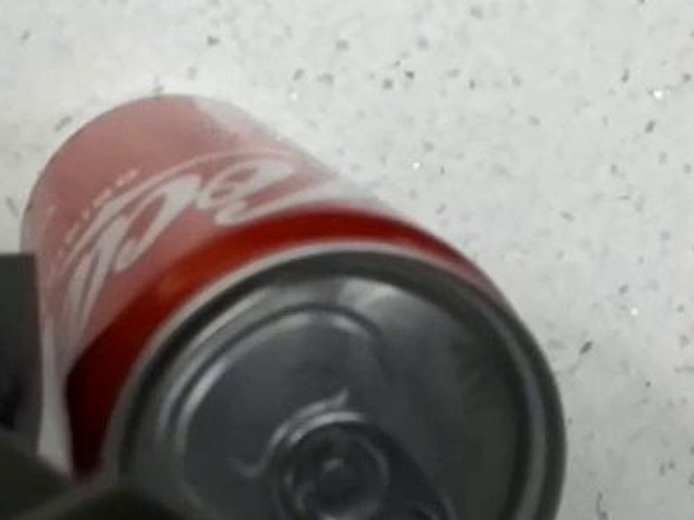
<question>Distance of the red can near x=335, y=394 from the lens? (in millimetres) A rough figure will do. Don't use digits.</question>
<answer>one hundred forty-two millimetres</answer>
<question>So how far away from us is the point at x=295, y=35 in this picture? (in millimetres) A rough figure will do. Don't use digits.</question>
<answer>two hundred thirty-five millimetres</answer>
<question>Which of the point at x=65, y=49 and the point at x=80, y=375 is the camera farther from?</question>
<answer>the point at x=65, y=49</answer>
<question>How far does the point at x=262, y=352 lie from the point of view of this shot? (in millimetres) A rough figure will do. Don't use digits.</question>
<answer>one hundred thirty-eight millimetres</answer>
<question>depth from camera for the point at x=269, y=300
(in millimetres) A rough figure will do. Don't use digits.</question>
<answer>one hundred thirty-eight millimetres</answer>
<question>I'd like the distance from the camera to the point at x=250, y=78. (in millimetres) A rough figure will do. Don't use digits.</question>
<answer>two hundred thirty-five millimetres</answer>
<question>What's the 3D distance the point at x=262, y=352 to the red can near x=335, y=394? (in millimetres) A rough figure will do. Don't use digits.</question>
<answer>ten millimetres</answer>
